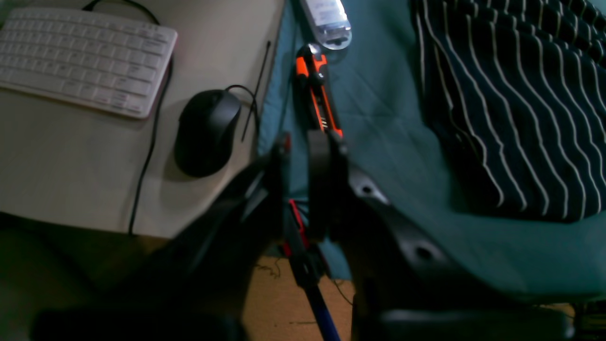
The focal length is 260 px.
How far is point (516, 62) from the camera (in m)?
0.348
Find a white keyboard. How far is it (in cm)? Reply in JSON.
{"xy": [81, 57], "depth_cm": 31.7}
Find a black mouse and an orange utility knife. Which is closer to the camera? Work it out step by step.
Black mouse: at (206, 130), depth ≈ 27.6 cm
Orange utility knife: at (316, 90), depth ≈ 31.3 cm
Depths: 27.6 < 31.3
Closer: black mouse
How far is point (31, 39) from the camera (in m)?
0.330
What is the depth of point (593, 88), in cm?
34.2
